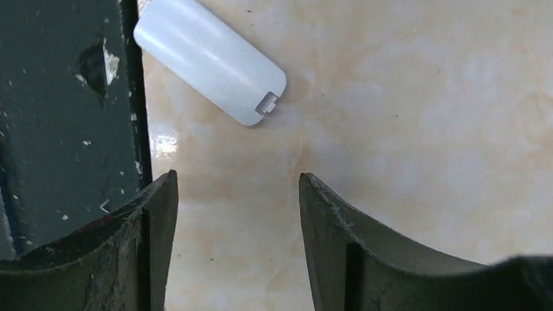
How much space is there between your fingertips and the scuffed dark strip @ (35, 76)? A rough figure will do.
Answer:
Approximately 0.09 metres.
